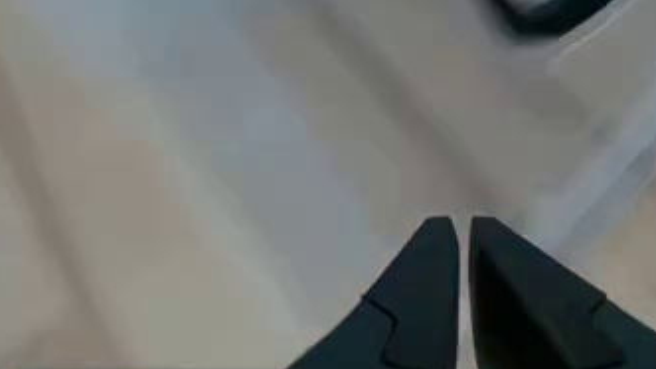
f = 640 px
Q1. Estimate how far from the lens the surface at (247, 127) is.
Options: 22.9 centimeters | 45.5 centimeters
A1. 22.9 centimeters

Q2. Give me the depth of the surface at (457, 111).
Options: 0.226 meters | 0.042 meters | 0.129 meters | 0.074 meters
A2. 0.226 meters

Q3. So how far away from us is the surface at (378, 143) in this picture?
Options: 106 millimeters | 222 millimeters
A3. 222 millimeters

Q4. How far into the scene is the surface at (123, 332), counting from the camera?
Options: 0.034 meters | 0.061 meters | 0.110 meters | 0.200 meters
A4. 0.200 meters

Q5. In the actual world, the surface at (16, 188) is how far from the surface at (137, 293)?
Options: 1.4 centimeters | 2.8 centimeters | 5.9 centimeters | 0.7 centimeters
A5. 5.9 centimeters

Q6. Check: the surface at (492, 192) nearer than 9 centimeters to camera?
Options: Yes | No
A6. No

